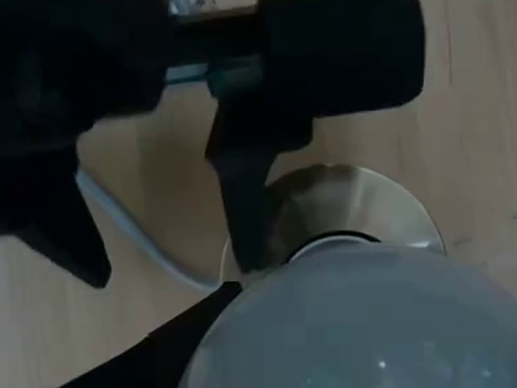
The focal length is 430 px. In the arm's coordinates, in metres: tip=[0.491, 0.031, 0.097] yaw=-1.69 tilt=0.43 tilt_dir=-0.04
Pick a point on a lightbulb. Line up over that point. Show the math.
Lightbulb: pixel (379, 351)
Where the gripper would land: (349, 301)
Offset right in the image ≈ 0.000 m
Offset up in the image ≈ -0.002 m
Image right, in the arm's axes = (cos(yaw), sin(yaw)) = (cos(-1.69), sin(-1.69)) = (-0.119, -0.993)
Image up, in the arm's axes = (-sin(yaw), cos(yaw)) = (0.993, -0.119)
Move = offset right · image right + offset up · image up = 0.000 · (-0.119, -0.993) + (-0.002) · (0.993, -0.119) = (-0.002, 0.000) m
Target = tip + move = (0.491, 0.031) + (-0.002, 0.000) = (0.489, 0.031) m
Length of the move = √((-0.002)² + 0.000²) = 0.002 m
Lined up before the move (within 0.02 m)? 0.002 < 0.02, so yes
